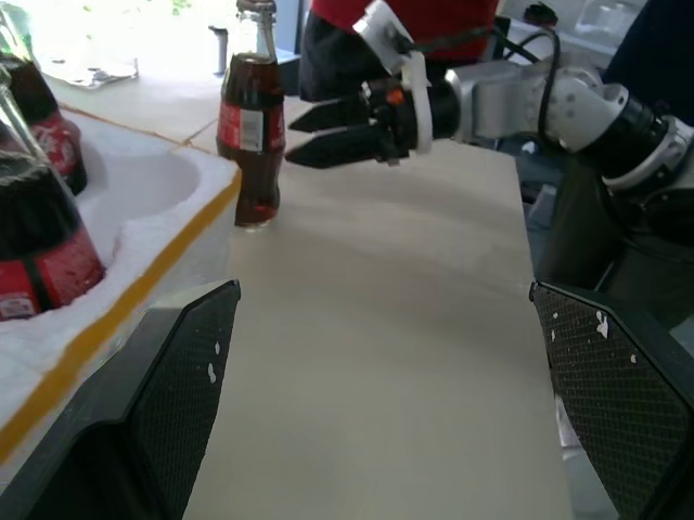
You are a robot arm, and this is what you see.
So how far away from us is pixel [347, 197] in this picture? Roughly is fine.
~18 inches
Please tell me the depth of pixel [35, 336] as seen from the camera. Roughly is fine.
~6 inches
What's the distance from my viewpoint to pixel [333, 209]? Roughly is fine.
~17 inches
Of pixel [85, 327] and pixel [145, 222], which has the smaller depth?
Pixel [85, 327]
